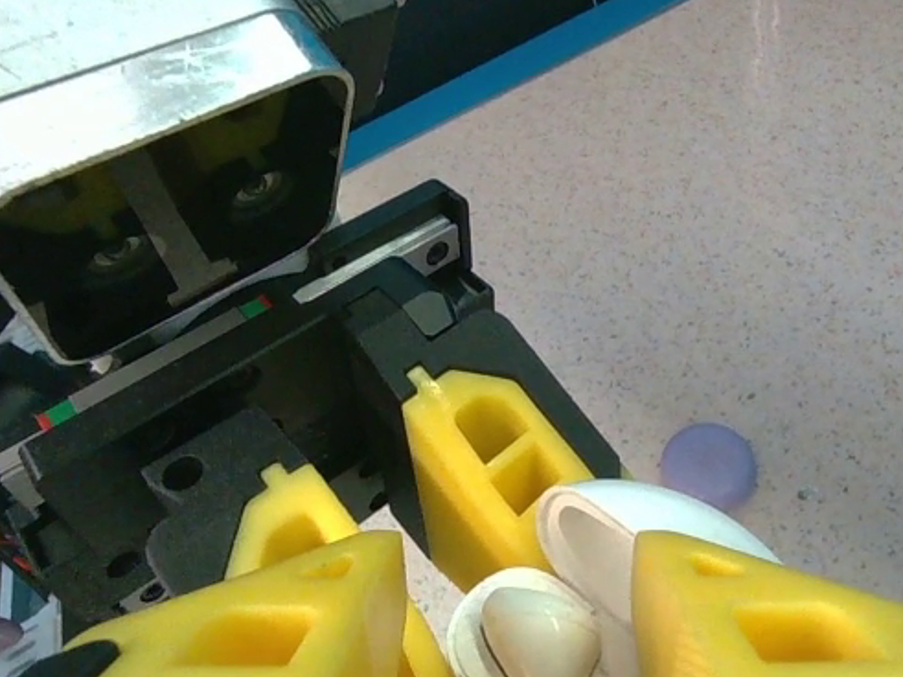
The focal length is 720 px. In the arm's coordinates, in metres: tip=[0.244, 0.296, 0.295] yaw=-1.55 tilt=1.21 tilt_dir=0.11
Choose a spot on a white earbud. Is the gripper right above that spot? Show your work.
White earbud: pixel (539, 637)
Going straight down, the gripper lands at: (536, 596)
Error right in the picture ≈ 0.000 m
Error up in the picture ≈ -0.005 m
Picture right, in the arm's axes = (cos(yaw), sin(yaw)) = (cos(-1.55), sin(-1.55)) = (0.021, -1.000)
Picture up, in the arm's axes = (-sin(yaw), cos(yaw)) = (1.000, 0.021)
Move = error right × picture right + error up × picture up = 0.000 × (0.021, -1.000) + (-0.005) × (1.000, 0.021) = (-0.005, 0.000) m
Goal = tip + move = (0.244, 0.296) + (-0.005, 0.000) = (0.239, 0.296) m
Length of the move = √((-0.005)² + 0.000²) = 0.005 m
Lined up (within 0.02 m)? 0.005 < 0.02, so yes
